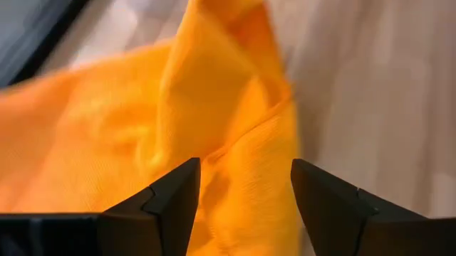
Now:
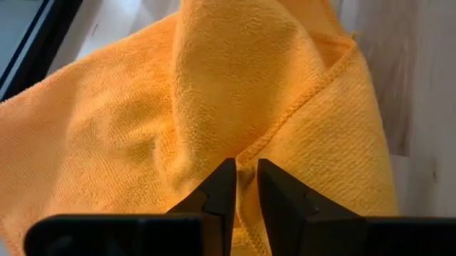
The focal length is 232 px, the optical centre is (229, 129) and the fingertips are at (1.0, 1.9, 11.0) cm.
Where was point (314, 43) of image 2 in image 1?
[265, 87]
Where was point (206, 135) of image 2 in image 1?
[179, 142]
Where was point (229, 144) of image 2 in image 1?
[197, 150]
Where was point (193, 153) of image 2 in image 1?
[168, 154]
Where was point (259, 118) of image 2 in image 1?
[220, 133]
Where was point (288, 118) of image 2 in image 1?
[241, 137]
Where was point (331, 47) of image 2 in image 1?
[276, 91]
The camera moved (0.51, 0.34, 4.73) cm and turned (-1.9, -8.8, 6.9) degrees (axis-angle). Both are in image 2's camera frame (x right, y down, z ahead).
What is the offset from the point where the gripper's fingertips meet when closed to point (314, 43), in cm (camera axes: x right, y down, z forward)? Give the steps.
Same point in image 1: (265, 87)
Lens distortion: small
With the camera's turn undone = (265, 87) rotated by (1.9, 8.8, -6.9) degrees = (297, 71)
Shift in y = 71 − 43 = 28 px
Pixels from centre = 71 − 129 = -58 px
Depth = (focal length × move down − pixels from centre × move ahead) ÷ shift = (232 × 0.34 − (-58) × 4.73) ÷ 28 = (78.88 − (-274.34)) ÷ 28 = 353.22 ÷ 28 = 12.6 cm
Right of the camera ≈ 4.7 cm
Down from the camera ≈ -4.8 cm
From the fingertips = (right, down, depth) − fingertips = (4.7, -4.8, 12.6) − (1.0, 1.9, 11.0) = (3.7, -6.7, 1.6) cm
Between the fingers? no
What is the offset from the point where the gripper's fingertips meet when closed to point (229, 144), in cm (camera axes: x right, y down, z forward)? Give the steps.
Same point in image 1: (197, 150)
Lens distortion: small
With the camera's turn undone = (197, 150) rotated by (1.9, 8.8, -6.9) degrees = (235, 144)
Shift in x = 235 − 229 = 6 px, too small to triangulate
Depth by eye ≈ 11.4 cm
Right of the camera = (x − centre x) × depth ÷ focal length = (229 − 229) × 11.4 ÷ 232 = 0.0 cm
Down from the camera = (y − centre y) × depth ÷ focal length = (144 − 129) × 11.4 ÷ 232 = 0.7 cm
From the fingertips = (right, down, depth) − fingertips = (0.0, 0.7, 11.4) − (1.0, 1.9, 11.0) = (-1.0, -1.2, 0.4) cm
Between the fingers? maybe
